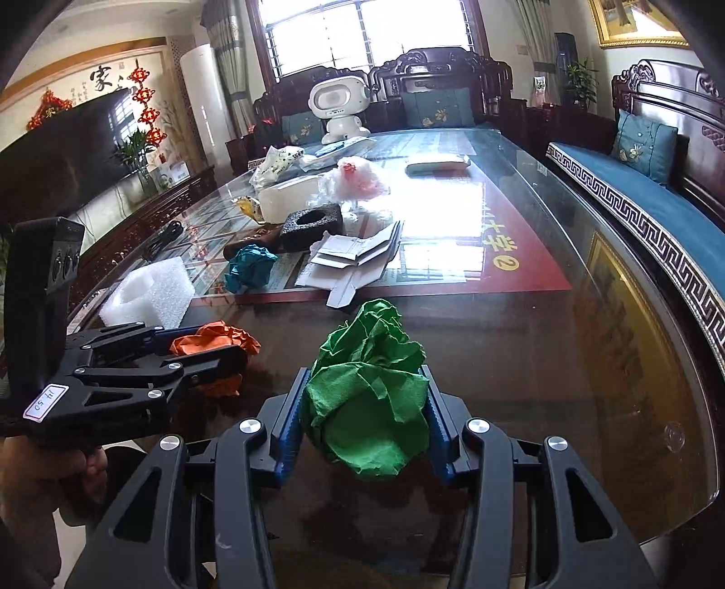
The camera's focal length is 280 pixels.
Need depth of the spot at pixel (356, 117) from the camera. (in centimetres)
About 99.2 cm from the camera.
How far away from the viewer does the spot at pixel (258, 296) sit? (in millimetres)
252 mm or so.
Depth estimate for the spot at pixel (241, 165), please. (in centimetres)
Maybe 184.7 cm.
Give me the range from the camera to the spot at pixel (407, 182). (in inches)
Approximately 17.1 in.
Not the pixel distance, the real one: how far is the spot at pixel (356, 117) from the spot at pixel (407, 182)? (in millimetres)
~816 mm
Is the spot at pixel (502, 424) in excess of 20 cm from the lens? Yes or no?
No
